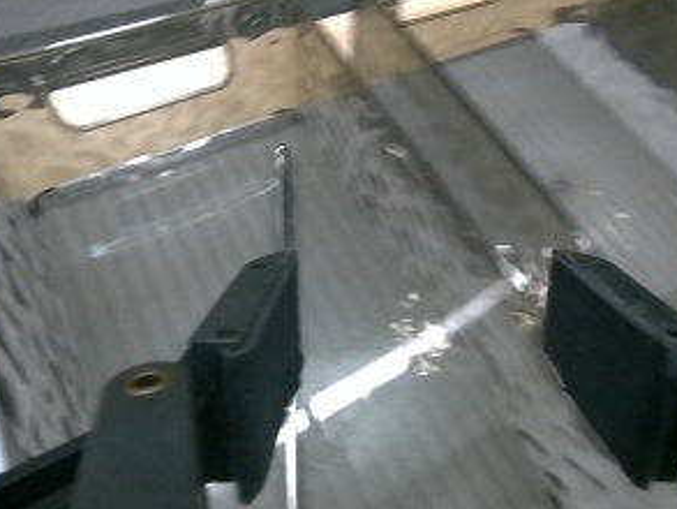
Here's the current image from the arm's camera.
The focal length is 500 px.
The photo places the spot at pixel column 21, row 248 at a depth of 22 centimetres.
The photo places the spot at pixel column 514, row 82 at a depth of 32 centimetres.
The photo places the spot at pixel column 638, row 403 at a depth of 7 centimetres.
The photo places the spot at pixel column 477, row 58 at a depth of 33 centimetres.
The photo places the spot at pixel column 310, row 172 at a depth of 28 centimetres.
